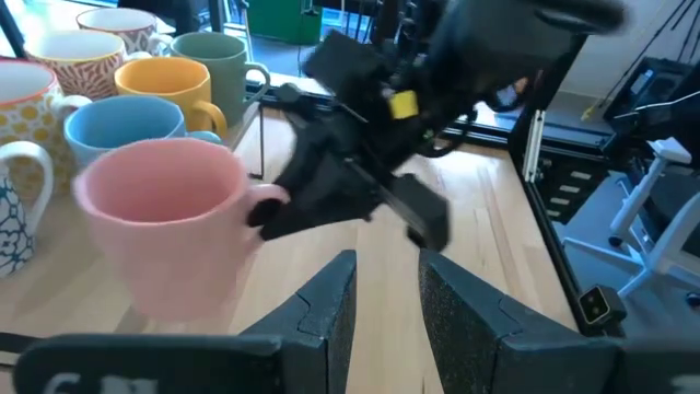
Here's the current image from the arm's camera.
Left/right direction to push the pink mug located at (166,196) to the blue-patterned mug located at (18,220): left.
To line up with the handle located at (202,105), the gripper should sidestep left.
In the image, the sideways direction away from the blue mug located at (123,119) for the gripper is right.
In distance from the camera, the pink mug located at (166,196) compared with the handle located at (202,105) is closer.
